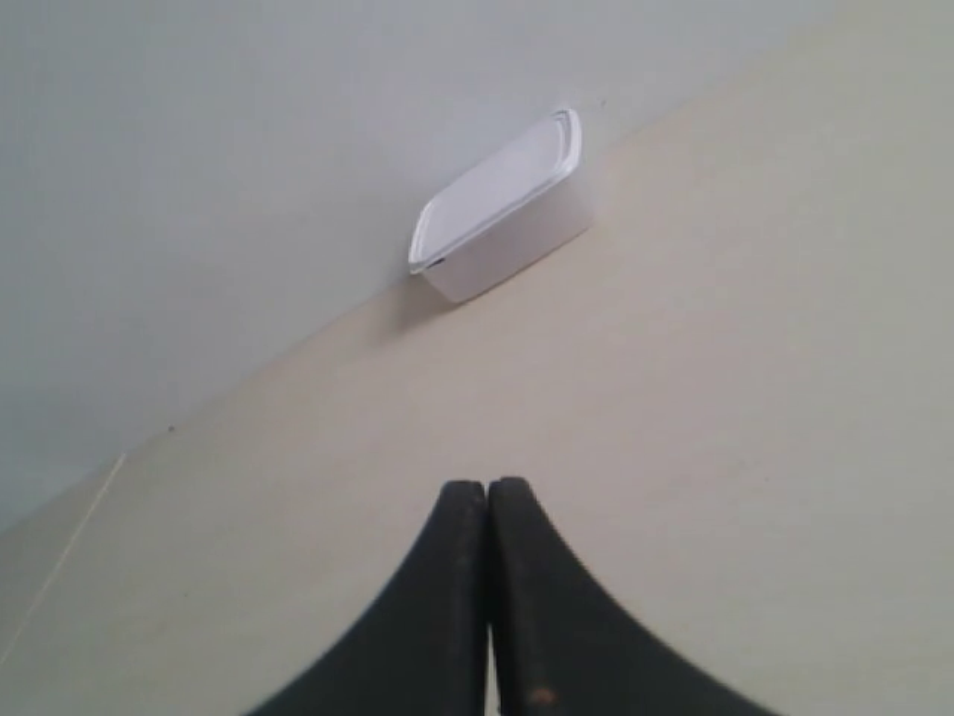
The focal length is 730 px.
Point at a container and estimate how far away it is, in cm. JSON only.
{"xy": [517, 205], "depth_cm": 61.8}
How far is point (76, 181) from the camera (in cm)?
78.6
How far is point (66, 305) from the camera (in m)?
0.899
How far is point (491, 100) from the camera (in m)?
0.697
